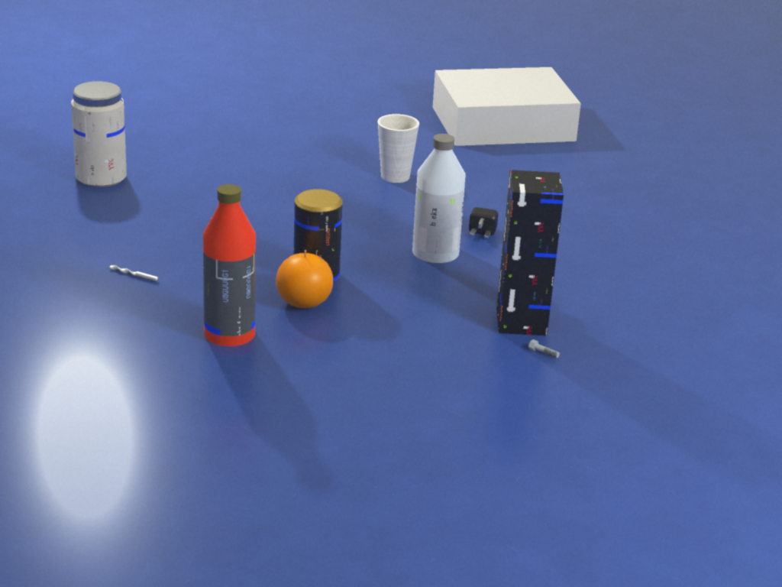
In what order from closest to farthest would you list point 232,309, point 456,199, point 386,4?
point 232,309 → point 456,199 → point 386,4

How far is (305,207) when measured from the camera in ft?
6.711

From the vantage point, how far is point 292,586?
5.083 feet

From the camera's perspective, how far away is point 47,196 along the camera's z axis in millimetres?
2303

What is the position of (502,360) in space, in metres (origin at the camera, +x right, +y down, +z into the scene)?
(0.144, 0.087, 1.955)

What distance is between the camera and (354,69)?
2837mm

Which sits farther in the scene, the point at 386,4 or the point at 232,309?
the point at 386,4

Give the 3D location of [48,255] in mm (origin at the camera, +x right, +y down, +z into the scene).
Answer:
(-487, -54, 2140)

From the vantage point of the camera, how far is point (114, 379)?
1870mm

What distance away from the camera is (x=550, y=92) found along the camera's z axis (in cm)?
259.2

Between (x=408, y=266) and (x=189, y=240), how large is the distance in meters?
0.326

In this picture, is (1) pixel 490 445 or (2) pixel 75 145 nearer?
(1) pixel 490 445

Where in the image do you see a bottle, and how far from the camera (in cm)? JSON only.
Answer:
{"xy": [439, 204], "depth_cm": 213.3}

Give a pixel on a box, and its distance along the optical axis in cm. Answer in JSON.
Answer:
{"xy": [505, 106], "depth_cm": 253.0}

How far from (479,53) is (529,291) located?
1.072 m

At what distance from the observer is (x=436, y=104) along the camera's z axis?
2661 mm

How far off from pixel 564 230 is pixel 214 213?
0.631 m

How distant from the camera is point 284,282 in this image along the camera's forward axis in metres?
2.012

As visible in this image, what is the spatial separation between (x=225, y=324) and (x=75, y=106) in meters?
0.544
